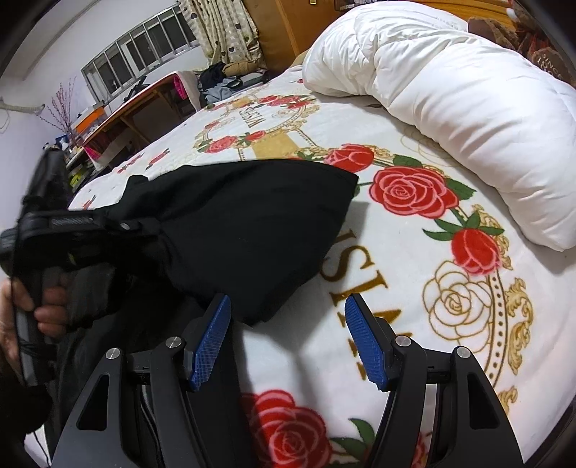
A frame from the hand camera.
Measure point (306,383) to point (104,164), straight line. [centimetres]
Looks like 169.5 cm.
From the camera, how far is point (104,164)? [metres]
That's 1.069 m.
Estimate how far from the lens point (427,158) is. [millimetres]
Approximately 279 mm.
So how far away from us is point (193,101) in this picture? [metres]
Looks like 1.005 m.
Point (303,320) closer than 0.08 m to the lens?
no
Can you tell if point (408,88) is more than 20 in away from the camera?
no
